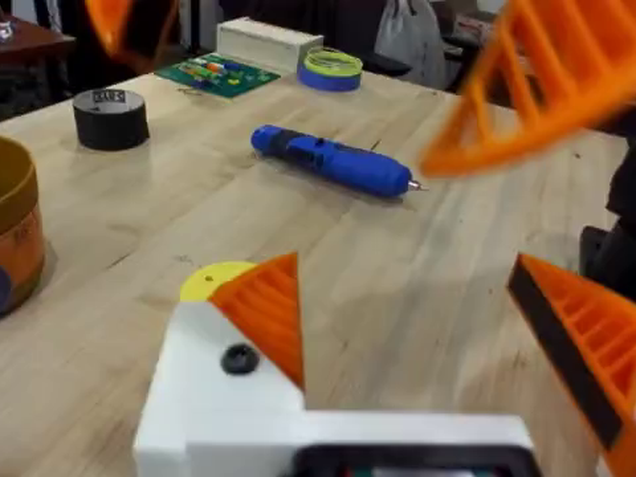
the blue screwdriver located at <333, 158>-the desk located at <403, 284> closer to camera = desk
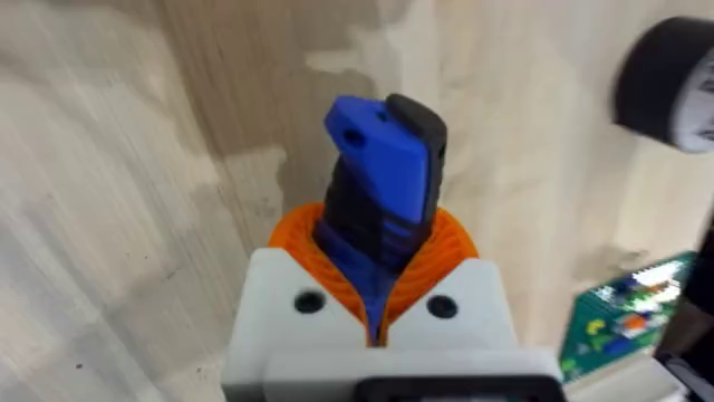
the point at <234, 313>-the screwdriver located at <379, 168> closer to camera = screwdriver located at <379, 168>
